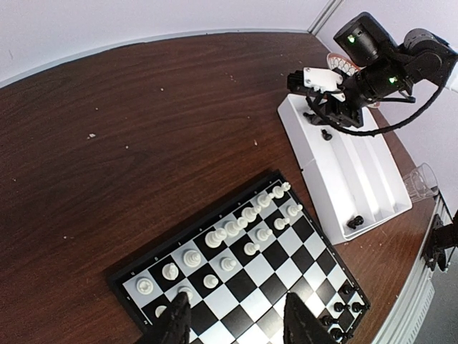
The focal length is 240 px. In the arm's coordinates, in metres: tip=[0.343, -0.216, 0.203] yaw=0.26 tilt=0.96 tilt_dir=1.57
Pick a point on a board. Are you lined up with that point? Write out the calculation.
Board: pixel (298, 261)
Where the gripper would land if lowered vertically: (179, 297)
Error right in the image ≈ 0.155 m
Error up in the image ≈ 0.051 m
Image right, in the arm's axes = (cos(yaw), sin(yaw)) = (cos(0.26), sin(0.26)) = (0.966, 0.257)
Image up, in the arm's axes = (-sin(yaw), cos(yaw)) = (-0.257, 0.966)
Move = error right · image right + error up · image up = 0.155 · (0.966, 0.257) + 0.051 · (-0.257, 0.966) = (0.137, 0.089) m
Target = tip + move = (0.343, -0.216) + (0.137, 0.089) = (0.480, -0.127) m
Distance to move = √(0.137² + 0.089²) = 0.163 m
Lined up (within 0.02 m)? 0.163 ≥ 0.02, so no
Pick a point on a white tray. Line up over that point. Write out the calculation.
White tray: pixel (351, 172)
Where the gripper would land if lowered vertically: (179, 297)
Error right in the image ≈ 0.289 m
Error up in the image ≈ 0.213 m
Image right, in the arm's axes = (cos(yaw), sin(yaw)) = (cos(0.26), sin(0.26)) = (0.966, 0.257)
Image up, in the arm's axes = (-sin(yaw), cos(yaw)) = (-0.257, 0.966)
Move = error right · image right + error up · image up = 0.289 · (0.966, 0.257) + 0.213 · (-0.257, 0.966) = (0.224, 0.280) m
Target = tip + move = (0.343, -0.216) + (0.224, 0.280) = (0.567, 0.064) m
Distance to move = √(0.224² + 0.280²) = 0.359 m
Already lined up (within 0.02 m)? 0.359 ≥ 0.02, so no
